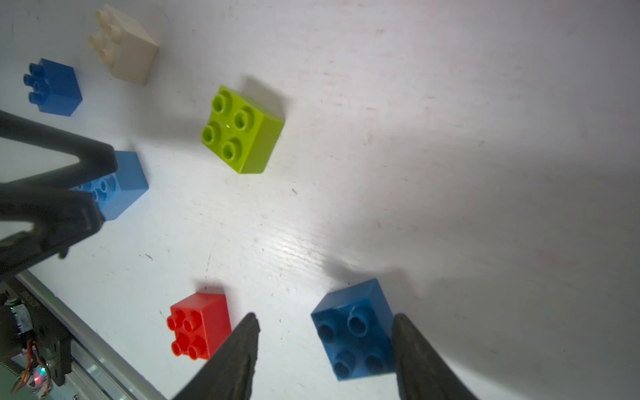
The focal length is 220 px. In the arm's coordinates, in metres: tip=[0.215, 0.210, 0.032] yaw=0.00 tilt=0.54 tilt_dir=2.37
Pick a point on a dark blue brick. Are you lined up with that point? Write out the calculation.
Dark blue brick: at (352, 317)
Spot straight below the gripper: (329, 315)
Error right in the image ≈ 0.012 m
Error up in the image ≈ 0.004 m
Image right, in the arm's axes = (cos(yaw), sin(yaw)) = (cos(0.00), sin(0.00)) = (1.000, 0.000)
Image up, in the arm's axes = (-sin(yaw), cos(yaw)) = (0.000, 1.000)
Move = error right * image right + error up * image up = 0.012 * (1.000, 0.000) + 0.004 * (0.000, 1.000) = (0.012, 0.004) m
New position = tip + move = (0.215, 0.210) + (0.012, 0.004) = (0.227, 0.214) m
Distance to move = sqrt(0.012^2 + 0.004^2) = 0.013 m
Lined up (within 0.02 m)? 0.013 < 0.02, so yes
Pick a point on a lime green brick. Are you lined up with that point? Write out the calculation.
Lime green brick: at (241, 132)
Spot straight below the gripper: (329, 315)
Error right in the image ≈ -0.045 m
Error up in the image ≈ 0.080 m
Image right, in the arm's axes = (cos(yaw), sin(yaw)) = (cos(0.00), sin(0.00)) = (1.000, 0.000)
Image up, in the arm's axes = (-sin(yaw), cos(yaw)) = (0.000, 1.000)
Move = error right * image right + error up * image up = -0.045 * (1.000, 0.000) + 0.080 * (0.000, 1.000) = (-0.045, 0.080) m
New position = tip + move = (0.215, 0.210) + (-0.045, 0.080) = (0.170, 0.290) m
Distance to move = sqrt((-0.045)^2 + 0.080^2) = 0.092 m
Lined up (within 0.02 m)? 0.092 >= 0.02, so no
